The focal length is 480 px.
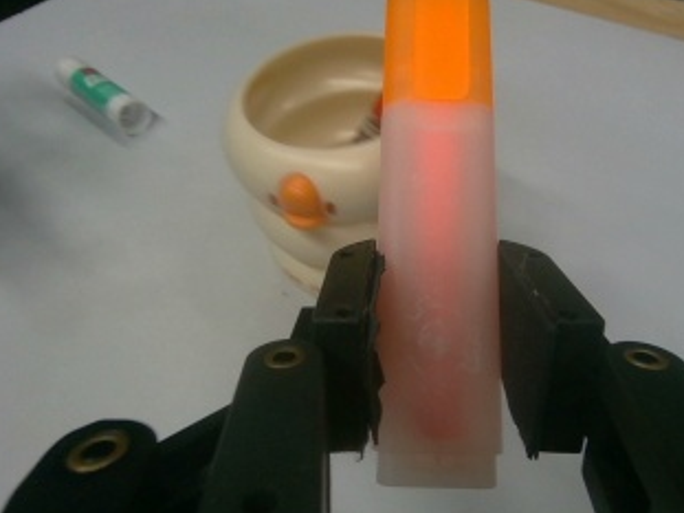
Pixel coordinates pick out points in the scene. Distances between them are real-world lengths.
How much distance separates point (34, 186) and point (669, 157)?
0.412 metres

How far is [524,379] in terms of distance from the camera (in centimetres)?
7.7

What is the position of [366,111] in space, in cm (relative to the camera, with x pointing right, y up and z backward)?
(1.3, 7.4, -24.2)

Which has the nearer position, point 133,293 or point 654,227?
point 654,227

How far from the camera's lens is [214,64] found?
0.403 metres

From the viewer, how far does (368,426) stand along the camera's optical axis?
77 mm

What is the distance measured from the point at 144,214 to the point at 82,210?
1.75 inches

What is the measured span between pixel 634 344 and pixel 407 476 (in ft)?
0.140

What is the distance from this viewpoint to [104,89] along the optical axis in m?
0.359

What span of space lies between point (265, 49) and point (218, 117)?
89mm

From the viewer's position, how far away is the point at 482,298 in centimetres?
8.4

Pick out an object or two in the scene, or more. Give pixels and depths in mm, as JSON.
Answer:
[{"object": "highlighter", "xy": [436, 214], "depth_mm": 83}, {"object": "cup", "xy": [320, 159], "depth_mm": 170}]

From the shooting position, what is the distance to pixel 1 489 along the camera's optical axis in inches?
8.79

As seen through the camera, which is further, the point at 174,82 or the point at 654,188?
the point at 174,82

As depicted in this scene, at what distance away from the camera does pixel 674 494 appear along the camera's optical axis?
4.5cm

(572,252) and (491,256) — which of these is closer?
(491,256)

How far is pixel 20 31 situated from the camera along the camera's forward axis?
1.592 feet

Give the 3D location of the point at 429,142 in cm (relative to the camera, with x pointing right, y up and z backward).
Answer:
(1.6, 2.1, -8.5)
